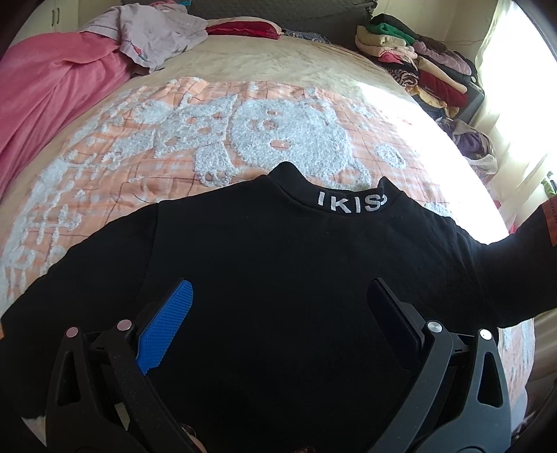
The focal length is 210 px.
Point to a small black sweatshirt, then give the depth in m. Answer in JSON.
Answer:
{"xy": [271, 265], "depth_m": 0.162}

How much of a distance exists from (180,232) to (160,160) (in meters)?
0.121

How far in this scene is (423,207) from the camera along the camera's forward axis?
0.242m

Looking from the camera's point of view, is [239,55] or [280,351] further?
[239,55]

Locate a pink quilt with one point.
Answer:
[52, 94]

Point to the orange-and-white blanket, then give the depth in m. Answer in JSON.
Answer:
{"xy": [174, 138], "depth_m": 0.249}

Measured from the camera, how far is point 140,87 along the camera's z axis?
339mm

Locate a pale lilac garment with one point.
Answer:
[156, 31]

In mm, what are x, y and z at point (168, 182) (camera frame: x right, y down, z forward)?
(-115, -42, 203)

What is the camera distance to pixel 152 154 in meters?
0.228

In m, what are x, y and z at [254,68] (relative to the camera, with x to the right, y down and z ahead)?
(-0.065, -0.424, 0.478)

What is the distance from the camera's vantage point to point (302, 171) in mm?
250

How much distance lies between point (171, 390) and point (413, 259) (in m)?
0.243

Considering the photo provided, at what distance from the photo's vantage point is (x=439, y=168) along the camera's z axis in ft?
1.138

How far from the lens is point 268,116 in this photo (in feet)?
1.014

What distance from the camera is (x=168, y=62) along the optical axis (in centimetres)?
48.2

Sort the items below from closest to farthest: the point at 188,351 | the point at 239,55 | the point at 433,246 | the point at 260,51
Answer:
the point at 188,351, the point at 433,246, the point at 239,55, the point at 260,51

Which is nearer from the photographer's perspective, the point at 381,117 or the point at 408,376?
the point at 408,376

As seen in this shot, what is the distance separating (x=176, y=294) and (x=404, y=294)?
188mm

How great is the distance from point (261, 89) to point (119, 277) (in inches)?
15.66

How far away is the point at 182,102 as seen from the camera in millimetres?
303
